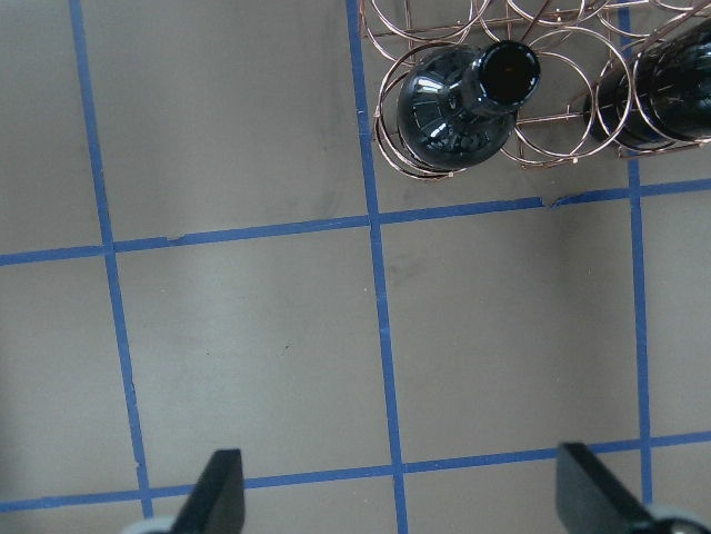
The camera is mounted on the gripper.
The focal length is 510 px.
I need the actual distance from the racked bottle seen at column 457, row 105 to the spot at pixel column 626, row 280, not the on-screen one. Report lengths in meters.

It's about 0.293 meters.

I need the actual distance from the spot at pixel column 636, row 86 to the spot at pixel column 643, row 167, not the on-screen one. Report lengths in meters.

It's about 0.132 meters.

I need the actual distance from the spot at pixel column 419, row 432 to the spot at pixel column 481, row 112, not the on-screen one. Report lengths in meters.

It's about 0.337 meters.

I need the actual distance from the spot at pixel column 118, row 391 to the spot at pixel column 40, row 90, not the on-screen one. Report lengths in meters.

It's about 0.281 meters.

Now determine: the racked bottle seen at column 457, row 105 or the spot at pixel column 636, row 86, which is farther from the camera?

Probably the spot at pixel column 636, row 86.

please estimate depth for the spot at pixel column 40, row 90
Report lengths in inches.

17.9 inches from the camera.

